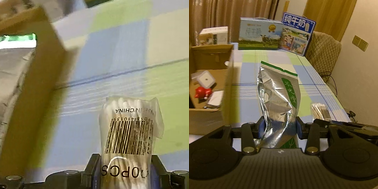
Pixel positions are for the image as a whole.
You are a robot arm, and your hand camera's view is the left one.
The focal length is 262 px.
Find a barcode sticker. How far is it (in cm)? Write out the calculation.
Position in the image: (131, 136)
Opposite edges: (107, 134), (152, 136)
Apparent span = √((152 - 107)² + (136 - 134)²) = 45 px
Real span ≈ 2.3 cm
Distance from the camera = focal length × real span / apparent span = 262 × 2.3 / 45 = 13.4 cm
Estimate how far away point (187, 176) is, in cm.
9.1
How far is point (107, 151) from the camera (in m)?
0.131
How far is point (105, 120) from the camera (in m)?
0.142
